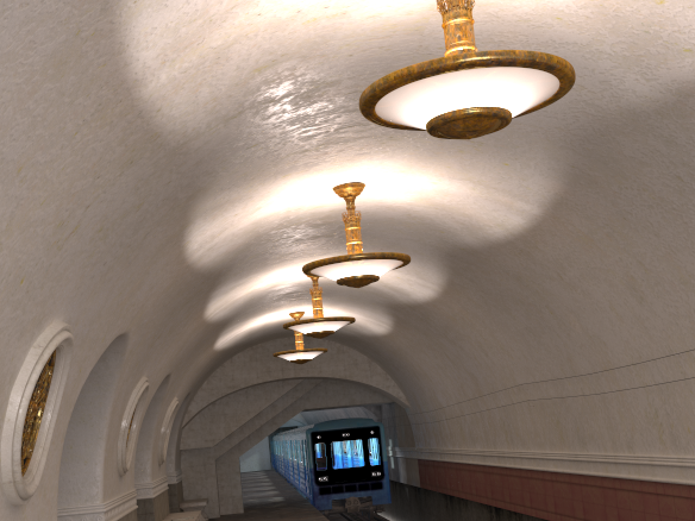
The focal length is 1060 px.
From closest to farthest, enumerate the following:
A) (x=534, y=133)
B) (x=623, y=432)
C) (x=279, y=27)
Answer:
(x=279, y=27)
(x=534, y=133)
(x=623, y=432)

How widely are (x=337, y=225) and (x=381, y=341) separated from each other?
31.4 ft

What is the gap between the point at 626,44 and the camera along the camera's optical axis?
6172mm

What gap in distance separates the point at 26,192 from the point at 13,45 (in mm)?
1238

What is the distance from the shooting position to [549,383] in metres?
13.3

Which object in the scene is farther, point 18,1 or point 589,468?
point 589,468

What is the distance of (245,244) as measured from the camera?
36.6ft

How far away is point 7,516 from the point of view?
6.51 meters

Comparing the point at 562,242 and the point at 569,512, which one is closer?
the point at 562,242

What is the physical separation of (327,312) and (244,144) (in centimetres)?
1212

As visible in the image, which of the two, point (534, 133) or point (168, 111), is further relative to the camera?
point (534, 133)

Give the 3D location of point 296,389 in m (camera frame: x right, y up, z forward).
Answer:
(-1.23, -3.14, 25.47)

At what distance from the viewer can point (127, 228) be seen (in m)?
7.18

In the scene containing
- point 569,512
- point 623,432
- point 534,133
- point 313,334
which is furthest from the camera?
point 313,334

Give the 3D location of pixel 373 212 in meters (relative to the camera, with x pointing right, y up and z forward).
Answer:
(0.26, 0.50, 11.12)

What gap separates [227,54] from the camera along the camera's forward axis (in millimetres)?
5593

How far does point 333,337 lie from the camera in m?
23.3

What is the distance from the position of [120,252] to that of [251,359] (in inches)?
650

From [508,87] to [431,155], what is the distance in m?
4.13

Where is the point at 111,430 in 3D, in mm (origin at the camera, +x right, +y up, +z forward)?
(-2569, -1841, 11293)

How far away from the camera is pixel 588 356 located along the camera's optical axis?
11.5 meters

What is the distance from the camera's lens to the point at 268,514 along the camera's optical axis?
24.3m

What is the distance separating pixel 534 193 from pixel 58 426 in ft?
14.5
